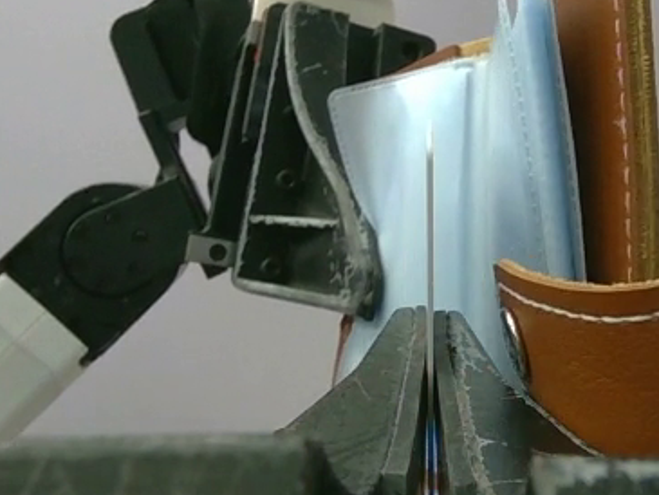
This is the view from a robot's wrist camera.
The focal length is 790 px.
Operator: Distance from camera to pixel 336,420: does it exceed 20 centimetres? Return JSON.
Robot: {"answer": false}
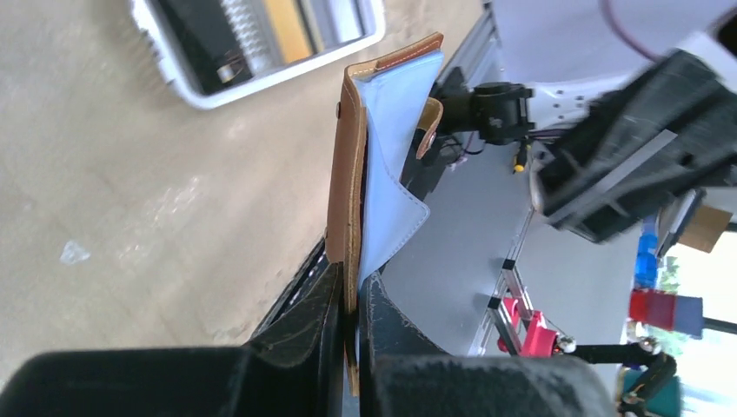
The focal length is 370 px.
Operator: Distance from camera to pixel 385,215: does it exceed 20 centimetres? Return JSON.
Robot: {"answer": false}
